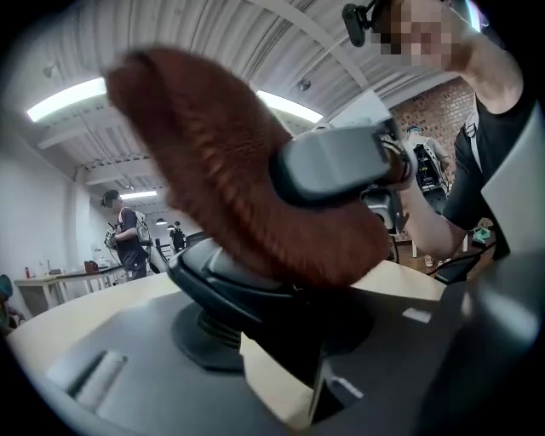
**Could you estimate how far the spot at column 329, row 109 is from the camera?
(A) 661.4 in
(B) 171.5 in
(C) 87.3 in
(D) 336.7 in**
C

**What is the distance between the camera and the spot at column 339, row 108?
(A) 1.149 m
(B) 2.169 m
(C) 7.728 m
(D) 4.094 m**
B

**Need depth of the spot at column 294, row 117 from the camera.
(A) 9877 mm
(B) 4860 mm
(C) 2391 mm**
C

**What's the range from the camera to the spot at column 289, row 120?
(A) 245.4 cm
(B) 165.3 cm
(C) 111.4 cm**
A

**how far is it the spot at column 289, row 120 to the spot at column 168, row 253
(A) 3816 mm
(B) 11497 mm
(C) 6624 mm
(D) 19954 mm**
C

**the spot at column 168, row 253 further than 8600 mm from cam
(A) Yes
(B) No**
B

